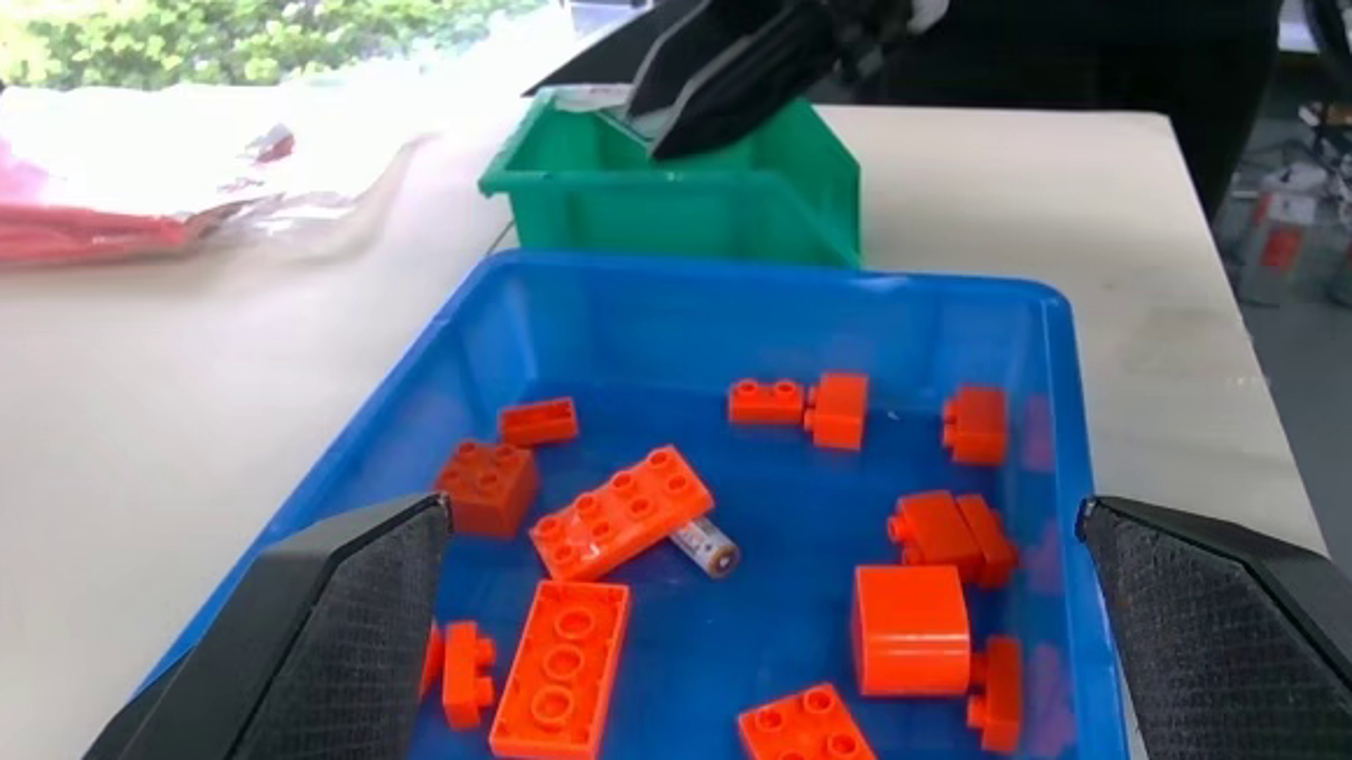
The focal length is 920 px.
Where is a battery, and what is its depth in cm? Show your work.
Position in the image: (700, 539)
Opposite edges: (685, 525), (733, 569)
Size in the image = √((733 - 685)² + (569 - 525)²) = 65 px
Physical size ≈ 2.2 cm
Distance from the camera = focal length · physical size / size in the image = 920 · 2.2 / 65 = 31.1 cm
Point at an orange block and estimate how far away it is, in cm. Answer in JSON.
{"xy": [555, 698], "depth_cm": 26.8}
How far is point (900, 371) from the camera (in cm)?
36.6
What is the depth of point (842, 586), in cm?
30.3
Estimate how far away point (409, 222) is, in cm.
57.1
